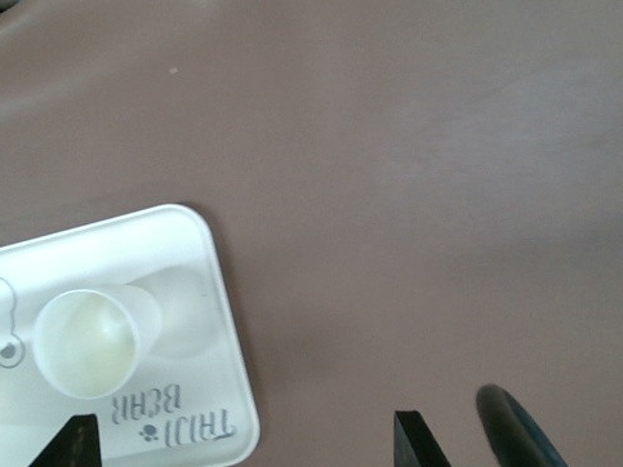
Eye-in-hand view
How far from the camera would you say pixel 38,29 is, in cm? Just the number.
40.1

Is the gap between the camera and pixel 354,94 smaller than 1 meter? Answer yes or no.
yes

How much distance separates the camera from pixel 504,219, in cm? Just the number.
39.7

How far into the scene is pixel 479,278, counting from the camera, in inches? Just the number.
15.7

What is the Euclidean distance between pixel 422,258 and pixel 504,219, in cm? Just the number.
7.0

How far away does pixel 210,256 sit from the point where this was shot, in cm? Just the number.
39.8

